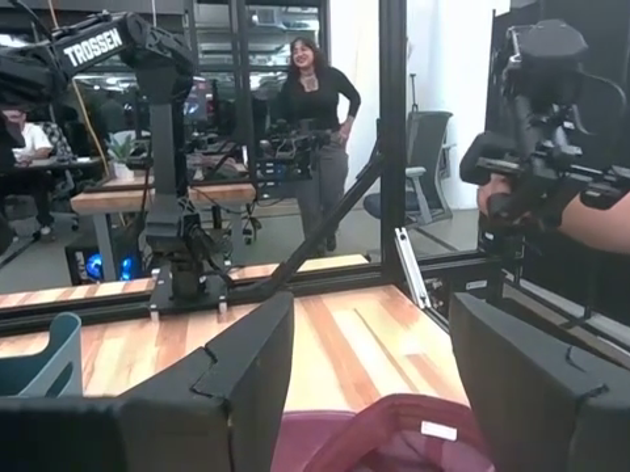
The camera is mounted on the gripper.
Q1. Find the depth of the table located at (355, 344). Round it. Don't use digits.
A1. Fifty-nine centimetres.

Q2. How far is the spot at pixel (331, 299) to the table located at (355, 344)? Round it. Don't use digits.
A2. Sixteen centimetres.

Q3. Between the spot at pixel (158, 396) and the maroon hat located at (402, 439), what's closest to the camera?
A3. The spot at pixel (158, 396).

Q4. Compare the depth of the spot at pixel (286, 425) and the spot at pixel (486, 388); which is closer to the camera?
A4. The spot at pixel (486, 388).

Q5. Using depth, how far is the maroon hat located at (402, 439) from the spot at pixel (42, 185)? Round it. Don't use digits.
A5. Four hundred forty-one centimetres.

Q6. what is distance of the spot at pixel (331, 299) to the camera
Round it. Don't use digits.
A6. Seventy-four centimetres.

Q7. i need the depth for the spot at pixel (68, 134)
Round it. Don't use digits.
A7. Three hundred ninety-five centimetres.

Q8. How much distance separates the camera from the spot at pixel (42, 185)? Round it. Don't use digits.
A8. Three hundred ninety-three centimetres.

